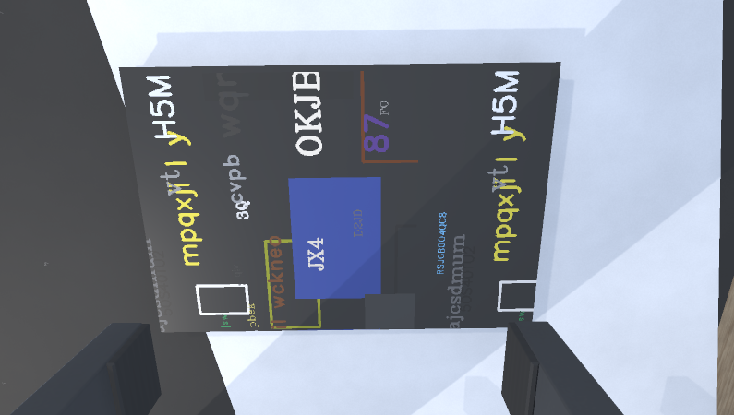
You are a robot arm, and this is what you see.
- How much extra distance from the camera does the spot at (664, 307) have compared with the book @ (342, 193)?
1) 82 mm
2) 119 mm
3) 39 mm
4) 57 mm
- 3
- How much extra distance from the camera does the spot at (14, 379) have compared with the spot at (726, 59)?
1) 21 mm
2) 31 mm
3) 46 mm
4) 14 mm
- 3
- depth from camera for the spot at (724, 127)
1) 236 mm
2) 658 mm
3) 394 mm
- 1
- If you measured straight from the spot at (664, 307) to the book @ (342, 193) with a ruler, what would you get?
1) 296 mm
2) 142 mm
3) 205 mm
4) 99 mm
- 3
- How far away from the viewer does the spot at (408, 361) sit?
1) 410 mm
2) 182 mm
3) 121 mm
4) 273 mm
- 4
